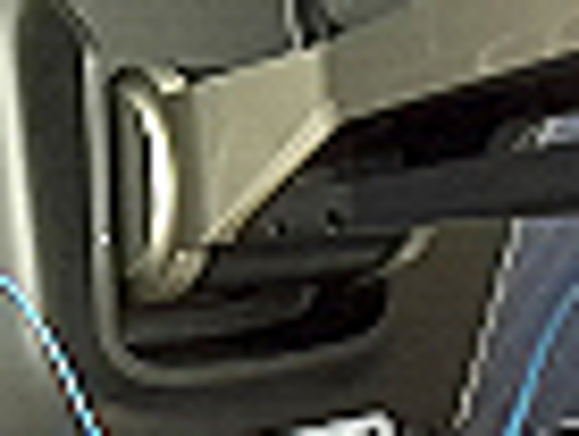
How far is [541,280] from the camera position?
1118mm

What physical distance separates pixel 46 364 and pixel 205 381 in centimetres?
8.9

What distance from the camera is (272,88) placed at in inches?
11.63

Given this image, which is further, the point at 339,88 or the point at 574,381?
the point at 574,381

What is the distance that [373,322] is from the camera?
491mm

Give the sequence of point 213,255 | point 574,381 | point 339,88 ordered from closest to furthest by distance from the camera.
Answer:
point 339,88, point 213,255, point 574,381

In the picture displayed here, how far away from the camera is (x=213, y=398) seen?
441 mm

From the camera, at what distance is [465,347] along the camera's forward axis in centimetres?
56.8

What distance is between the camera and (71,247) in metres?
0.39

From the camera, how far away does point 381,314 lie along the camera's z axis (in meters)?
0.49

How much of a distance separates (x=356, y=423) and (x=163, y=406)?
5.56 inches

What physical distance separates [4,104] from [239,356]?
196 millimetres

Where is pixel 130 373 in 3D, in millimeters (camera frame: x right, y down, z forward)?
(-84, 82, 385)

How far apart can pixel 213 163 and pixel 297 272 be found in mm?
108

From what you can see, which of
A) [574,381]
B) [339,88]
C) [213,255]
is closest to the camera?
[339,88]

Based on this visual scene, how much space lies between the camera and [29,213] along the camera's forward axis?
0.39 meters

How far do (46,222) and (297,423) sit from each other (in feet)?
0.67

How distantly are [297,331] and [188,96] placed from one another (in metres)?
0.21

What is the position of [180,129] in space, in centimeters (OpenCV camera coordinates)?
(-5.1, -4.0, 34.6)

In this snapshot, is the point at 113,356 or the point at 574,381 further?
the point at 574,381

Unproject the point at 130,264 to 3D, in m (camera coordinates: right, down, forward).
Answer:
(-0.081, 0.023, 0.376)

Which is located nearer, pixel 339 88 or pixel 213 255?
pixel 339 88

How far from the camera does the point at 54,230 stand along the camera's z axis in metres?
0.39
